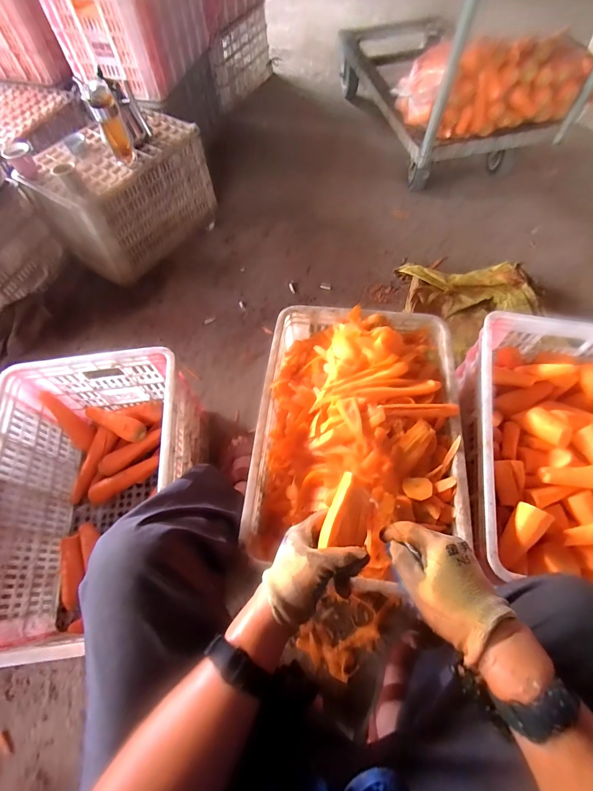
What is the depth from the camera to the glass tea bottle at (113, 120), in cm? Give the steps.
Edge pixels: (91, 81), (131, 162)
Actual size across the line of sight ≈ 25.9 cm
Apparent size = √((131 - 91)² + (162 - 81)²) = 90 px
Focal length ≈ 360 px
Depth = focal length · actual size / apparent size = 360 · 25.9 / 90 = 103.6 cm
